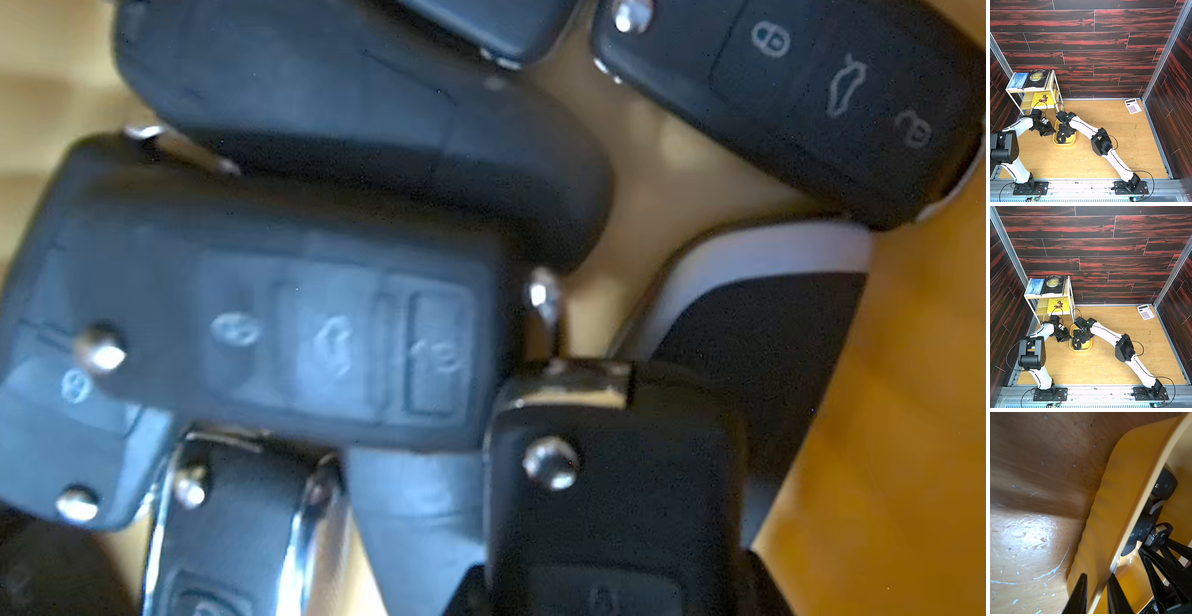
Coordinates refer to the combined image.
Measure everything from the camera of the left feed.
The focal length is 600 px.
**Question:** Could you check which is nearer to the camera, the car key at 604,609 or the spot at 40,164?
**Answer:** car key at 604,609

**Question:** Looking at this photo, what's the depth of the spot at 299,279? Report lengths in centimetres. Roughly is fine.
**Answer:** 8

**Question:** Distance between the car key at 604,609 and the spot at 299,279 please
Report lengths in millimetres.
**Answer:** 56

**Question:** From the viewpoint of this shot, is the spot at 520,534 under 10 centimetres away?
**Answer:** Yes.

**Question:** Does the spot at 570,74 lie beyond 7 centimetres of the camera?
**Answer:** Yes.

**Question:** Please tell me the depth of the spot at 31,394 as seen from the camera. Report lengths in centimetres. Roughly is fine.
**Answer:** 10

